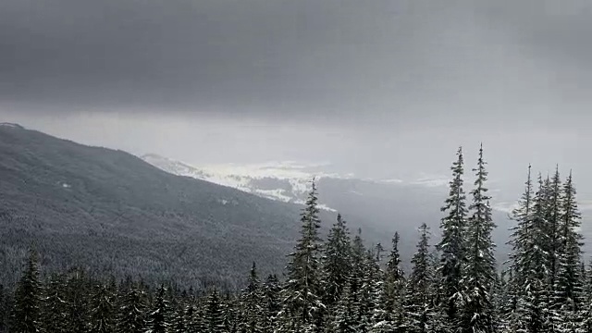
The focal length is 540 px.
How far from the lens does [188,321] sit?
65.1m

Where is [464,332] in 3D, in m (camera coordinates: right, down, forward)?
(12.78, 12.57, 41.19)

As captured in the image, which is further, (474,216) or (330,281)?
(330,281)

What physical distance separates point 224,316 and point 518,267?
34169 millimetres

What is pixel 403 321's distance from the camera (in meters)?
39.8

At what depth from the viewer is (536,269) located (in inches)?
1891

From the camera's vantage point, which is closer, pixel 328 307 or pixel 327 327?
pixel 327 327

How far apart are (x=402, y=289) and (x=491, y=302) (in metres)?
8.56

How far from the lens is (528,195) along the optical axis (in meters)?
53.0

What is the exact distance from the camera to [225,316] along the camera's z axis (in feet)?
216

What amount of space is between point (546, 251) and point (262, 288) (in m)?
39.8

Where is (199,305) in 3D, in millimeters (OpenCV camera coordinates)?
(-14150, 20378, 79625)

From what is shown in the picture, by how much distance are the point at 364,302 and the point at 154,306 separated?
2874cm

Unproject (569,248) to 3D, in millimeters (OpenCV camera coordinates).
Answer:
(24277, 7271, 48312)

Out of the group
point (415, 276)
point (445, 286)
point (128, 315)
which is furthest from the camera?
point (128, 315)

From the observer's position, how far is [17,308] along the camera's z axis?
62.8 meters

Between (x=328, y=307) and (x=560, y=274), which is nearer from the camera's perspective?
(x=560, y=274)

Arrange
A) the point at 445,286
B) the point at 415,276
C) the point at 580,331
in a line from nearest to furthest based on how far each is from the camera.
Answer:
1. the point at 580,331
2. the point at 445,286
3. the point at 415,276

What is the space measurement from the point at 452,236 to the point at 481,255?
3383 mm

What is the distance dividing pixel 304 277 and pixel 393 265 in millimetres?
7516

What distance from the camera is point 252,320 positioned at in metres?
57.4

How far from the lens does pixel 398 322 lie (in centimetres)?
3994

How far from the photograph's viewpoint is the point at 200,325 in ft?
215
